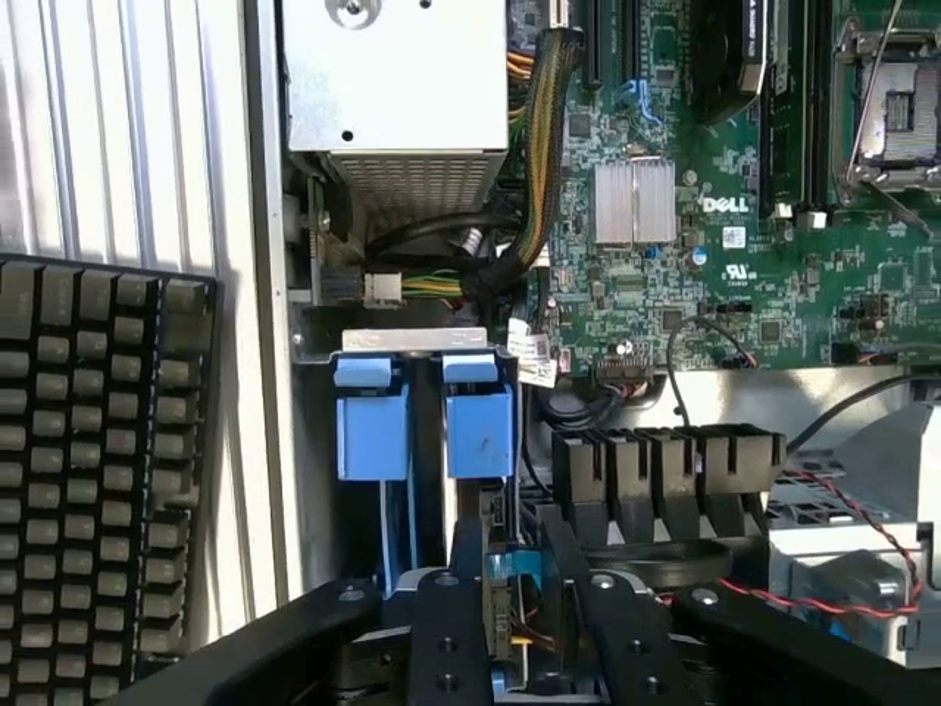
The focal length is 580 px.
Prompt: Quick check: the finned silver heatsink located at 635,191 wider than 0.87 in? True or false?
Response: true

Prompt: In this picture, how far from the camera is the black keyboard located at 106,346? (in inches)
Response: 11.5

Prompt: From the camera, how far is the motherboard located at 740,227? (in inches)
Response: 12.8

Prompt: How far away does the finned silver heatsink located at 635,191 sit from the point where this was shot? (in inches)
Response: 12.2

